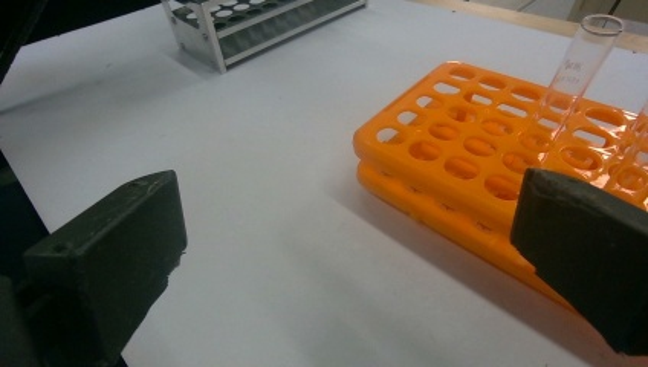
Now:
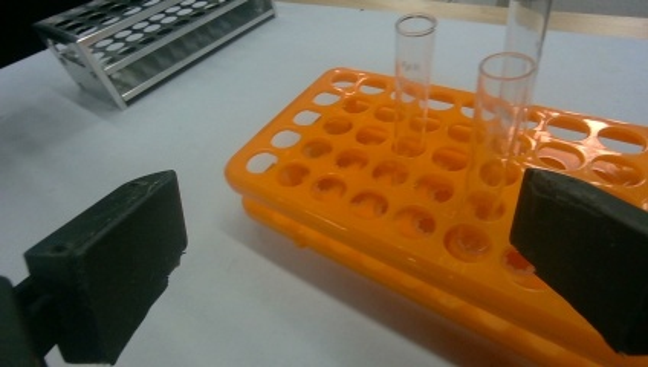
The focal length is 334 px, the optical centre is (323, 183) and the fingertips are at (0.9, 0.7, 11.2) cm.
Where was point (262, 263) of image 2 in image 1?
[370, 230]
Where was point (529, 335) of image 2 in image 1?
out of view
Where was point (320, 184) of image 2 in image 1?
[450, 162]
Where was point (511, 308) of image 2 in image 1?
out of view
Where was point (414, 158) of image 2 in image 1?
[544, 153]
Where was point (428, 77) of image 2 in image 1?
[591, 77]
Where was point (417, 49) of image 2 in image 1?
[595, 47]
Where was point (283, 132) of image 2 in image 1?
[407, 112]
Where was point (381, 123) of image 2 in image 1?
[505, 117]
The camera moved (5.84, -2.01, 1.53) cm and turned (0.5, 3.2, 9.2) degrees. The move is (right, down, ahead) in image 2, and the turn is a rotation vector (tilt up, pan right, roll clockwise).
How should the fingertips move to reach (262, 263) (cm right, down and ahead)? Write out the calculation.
Match in image 1: (370, 230)
Lens distortion: small
Without the rotation = (370, 230) rotated by (-0.5, -3.2, -9.2) degrees = (358, 226)
Disparity in x = 358 - 262 = 96 px
Pixels from centre = 358 - 323 = 35 px
Depth = (focal length * move right - pixels from centre * move ahead) / disparity = (334 * 5.84 - 35 * 1.53) / 96 = (1950.56 - 53.55) / 96 = 1897.01 / 96 = 19.8 cm
Right of the camera = (x - centre x) * depth / focal length = (262 - 323) * 19.8 / 334 = -3.6 cm
Down from the camera = (y - centre y) * depth / focal length = (263 - 183) * 19.8 / 334 = 4.7 cm
From the fingertips = (right, down, depth) - fingertips = (-3.6, 4.7, 19.8) - (0.9, 0.7, 11.2) = (-4.5, 4.0, 8.6) cm
If I closed now, would that point be between the fingertips? no
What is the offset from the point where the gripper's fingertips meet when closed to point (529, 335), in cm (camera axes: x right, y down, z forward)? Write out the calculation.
Match in image 1: out of view, so can't triangulate
Depth: about 12.5 cm
Right of the camera = (x - centre x) * depth / focal length = (529 - 323) * 12.5 / 334 = 7.7 cm
Down from the camera = (y - centre y) * depth / focal length = (335 - 183) * 12.5 / 334 = 5.7 cm
From the fingertips = (right, down, depth) - fingertips = (7.7, 5.7, 12.5) - (0.9, 0.7, 11.2) = (6.8, 5.0, 1.3) cm
If I closed now, would that point be between the fingertips? no
